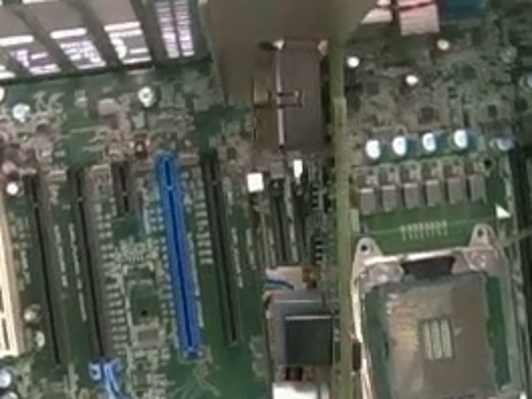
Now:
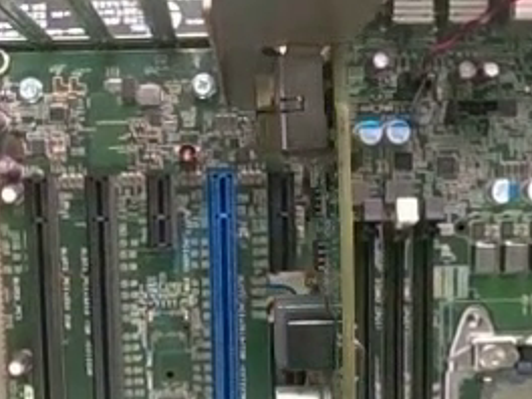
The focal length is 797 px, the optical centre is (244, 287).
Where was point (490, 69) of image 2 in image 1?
[353, 62]
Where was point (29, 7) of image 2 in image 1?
[16, 52]
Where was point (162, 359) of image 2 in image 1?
[137, 301]
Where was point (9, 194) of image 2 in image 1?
[12, 189]
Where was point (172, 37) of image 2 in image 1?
[120, 64]
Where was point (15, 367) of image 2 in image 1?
[28, 317]
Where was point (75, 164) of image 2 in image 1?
[59, 163]
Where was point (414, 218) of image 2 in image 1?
[307, 174]
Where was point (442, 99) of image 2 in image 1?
hidden
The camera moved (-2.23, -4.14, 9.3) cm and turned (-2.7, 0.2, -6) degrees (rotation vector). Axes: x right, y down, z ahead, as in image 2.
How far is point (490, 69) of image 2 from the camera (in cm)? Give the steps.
In image 1: (353, 62)
Lens distortion: small
With the camera's turn undone = (353, 62) rotated by (2.7, -0.2, 6) degrees = (377, 34)
Disparity in x = 377 − 490 = -113 px
Pixels from centre = 377 − 244 = 133 px
Depth = (focal length × move right − pixels from centre × move ahead) / disparity = (797 × (-2.23) − 133 × 9.3) / (-113) = (-1777.31 − 1236.9) / (-113) = -3014.21 / (-113) = 26.7 cm
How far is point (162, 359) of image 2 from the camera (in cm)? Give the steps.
In image 1: (137, 301)
Lens distortion: small
With the camera's turn undone = (137, 301) rotated by (2.7, -0.2, 6) degrees = (135, 252)
Disparity in y = 252 − 359 = -107 px
Pixels from centre = 252 − 287 = -35 px
Depth = (focal length × move down − pixels from centre × move ahead) / disparity = (797 × (-4.14) − (-35) × 9.3) / (-107) = (-3299.58 − (-325.5)) / (-107) = -2974.08 / (-107) = 27.8 cm
